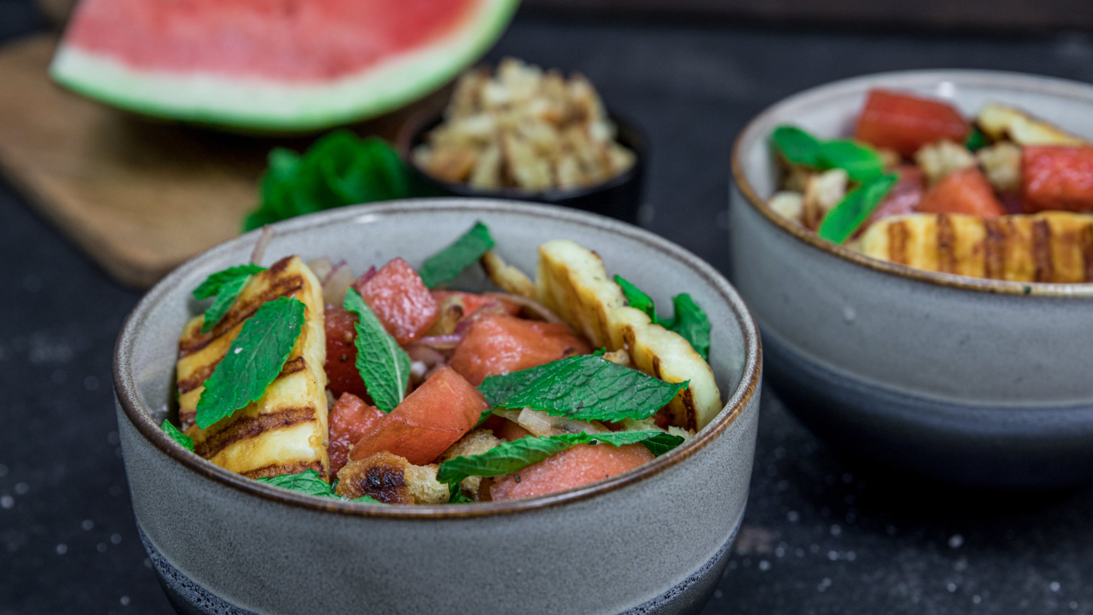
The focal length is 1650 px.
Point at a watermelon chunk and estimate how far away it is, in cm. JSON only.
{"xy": [570, 471], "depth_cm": 37.4}
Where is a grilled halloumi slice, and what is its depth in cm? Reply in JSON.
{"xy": [284, 398], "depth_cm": 38.9}
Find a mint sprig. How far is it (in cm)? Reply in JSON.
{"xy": [543, 450], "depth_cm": 37.5}
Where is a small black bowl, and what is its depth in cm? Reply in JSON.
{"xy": [577, 198], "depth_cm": 61.3}
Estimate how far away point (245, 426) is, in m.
0.39
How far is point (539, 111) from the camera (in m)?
0.69
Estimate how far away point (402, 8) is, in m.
0.80
